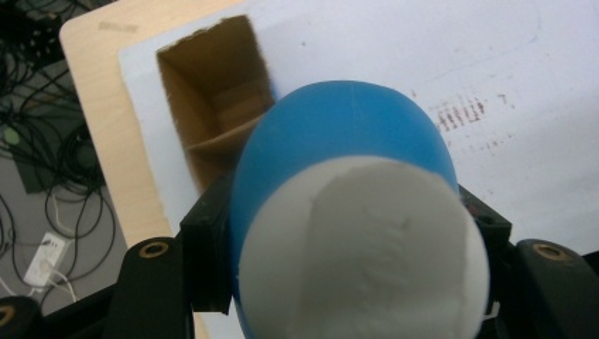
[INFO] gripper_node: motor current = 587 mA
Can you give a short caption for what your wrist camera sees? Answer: Gripper holding a blue and white object above a table
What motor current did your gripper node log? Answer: 587 mA
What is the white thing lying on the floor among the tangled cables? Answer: It looks like a power strip
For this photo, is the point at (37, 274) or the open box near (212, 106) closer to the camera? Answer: The open box near (212, 106) is the nearer one.
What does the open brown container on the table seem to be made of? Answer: Cardboard
